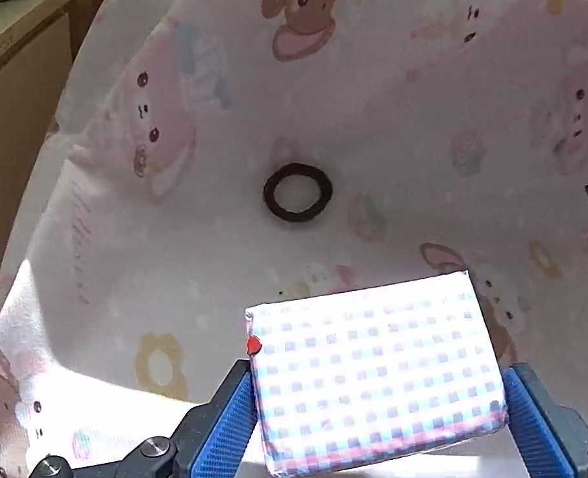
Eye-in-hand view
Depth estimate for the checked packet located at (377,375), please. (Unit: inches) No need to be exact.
4 in

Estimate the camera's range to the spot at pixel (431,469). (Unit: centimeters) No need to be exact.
16 cm

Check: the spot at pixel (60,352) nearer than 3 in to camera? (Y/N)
N

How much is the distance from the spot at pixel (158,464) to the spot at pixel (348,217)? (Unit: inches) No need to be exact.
7 in

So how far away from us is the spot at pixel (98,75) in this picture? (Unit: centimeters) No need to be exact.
23 cm

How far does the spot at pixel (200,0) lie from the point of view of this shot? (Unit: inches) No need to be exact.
7 in

